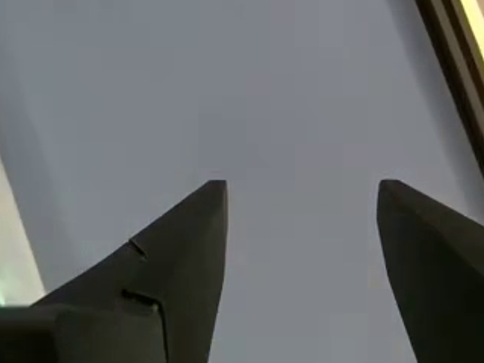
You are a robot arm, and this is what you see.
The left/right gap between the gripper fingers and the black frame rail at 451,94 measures 11.2 centimeters to the right.
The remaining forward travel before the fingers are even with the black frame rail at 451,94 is 22.2 centimeters.
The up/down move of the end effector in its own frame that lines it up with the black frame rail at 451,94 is 4.2 centimeters down.
